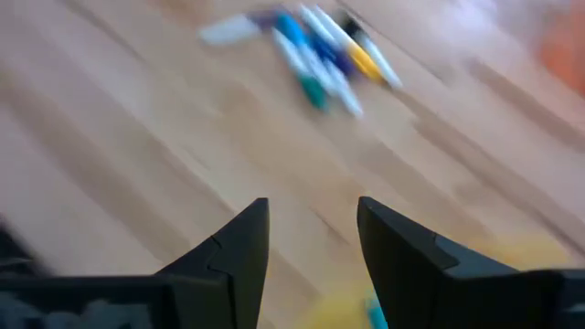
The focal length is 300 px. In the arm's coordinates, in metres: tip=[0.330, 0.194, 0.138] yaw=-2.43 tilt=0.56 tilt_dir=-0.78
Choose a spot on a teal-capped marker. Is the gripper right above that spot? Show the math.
Teal-capped marker: pixel (312, 87)
Spot straight below the gripper: (311, 219)
Error right in the picture ≈ 0.002 m
Error up in the picture ≈ 0.119 m
Picture right, in the arm's axes = (cos(yaw), sin(yaw)) = (cos(-2.43), sin(-2.43)) = (-0.757, -0.653)
Picture up, in the arm's axes = (-sin(yaw), cos(yaw)) = (0.653, -0.757)
Move = error right × picture right + error up × picture up = 0.002 × (-0.757, -0.653) + 0.119 × (0.653, -0.757) = (0.076, -0.091) m
Goal = tip + move = (0.330, 0.194) + (0.076, -0.091) = (0.406, 0.103) m
Distance to move = √(0.076² + (-0.091)²) = 0.119 m
Lined up (within 0.02 m)? 0.119 ≥ 0.02, so no
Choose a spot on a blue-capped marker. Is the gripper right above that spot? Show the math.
Blue-capped marker: pixel (287, 24)
Spot straight below the gripper: (311, 219)
Error right in the picture ≈ -0.021 m
Error up in the picture ≈ 0.184 m
Picture right, in the arm's axes = (cos(yaw), sin(yaw)) = (cos(-2.43), sin(-2.43)) = (-0.757, -0.653)
Picture up, in the arm's axes = (-sin(yaw), cos(yaw)) = (0.653, -0.757)
Move = error right × picture right + error up × picture up = -0.021 × (-0.757, -0.653) + 0.184 × (0.653, -0.757) = (0.136, -0.126) m
Goal = tip + move = (0.330, 0.194) + (0.136, -0.126) = (0.466, 0.068) m
Distance to move = √(0.136² + (-0.126)²) = 0.185 m
Lined up (within 0.02 m)? 0.185 ≥ 0.02, so no
